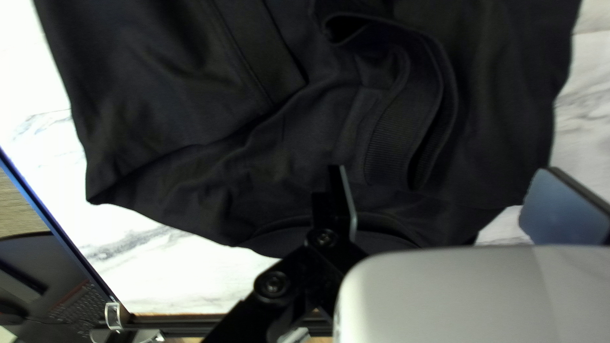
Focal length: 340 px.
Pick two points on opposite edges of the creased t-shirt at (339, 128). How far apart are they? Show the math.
Physical span ≈ 33.7 cm
Edge pixels: (76, 128), (552, 128)
Span in pixels = 552 − 76 = 476 px
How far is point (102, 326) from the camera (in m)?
0.43
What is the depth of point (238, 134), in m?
0.26
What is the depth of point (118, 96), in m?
0.24
